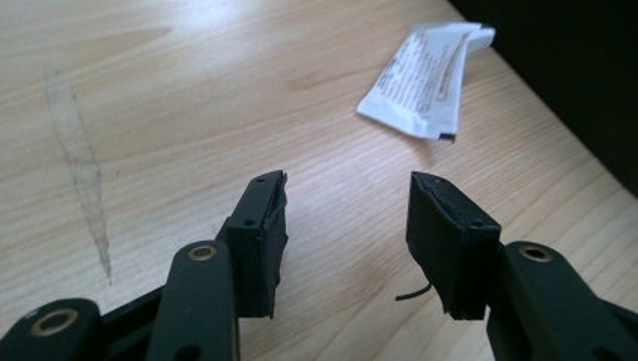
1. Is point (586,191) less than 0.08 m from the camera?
no
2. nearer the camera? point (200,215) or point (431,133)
point (200,215)
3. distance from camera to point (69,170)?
0.121 m
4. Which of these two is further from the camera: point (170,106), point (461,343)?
point (170,106)
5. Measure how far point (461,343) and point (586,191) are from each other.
0.098 m
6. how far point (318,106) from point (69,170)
0.102 m
